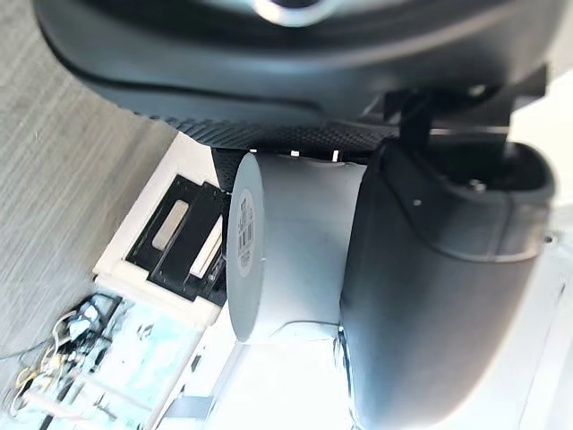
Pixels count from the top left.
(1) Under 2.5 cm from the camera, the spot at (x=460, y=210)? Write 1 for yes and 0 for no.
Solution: 0
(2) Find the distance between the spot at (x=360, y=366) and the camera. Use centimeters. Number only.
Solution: 6.5
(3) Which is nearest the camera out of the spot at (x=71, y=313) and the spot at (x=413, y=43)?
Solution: spot at (x=413, y=43)
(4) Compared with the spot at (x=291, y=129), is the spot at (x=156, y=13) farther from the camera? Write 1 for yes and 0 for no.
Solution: 0
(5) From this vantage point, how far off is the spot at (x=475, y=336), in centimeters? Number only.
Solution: 5.0
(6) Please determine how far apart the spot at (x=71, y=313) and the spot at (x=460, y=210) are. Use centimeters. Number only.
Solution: 188.1
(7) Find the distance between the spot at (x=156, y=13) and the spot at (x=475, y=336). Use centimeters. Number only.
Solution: 7.5
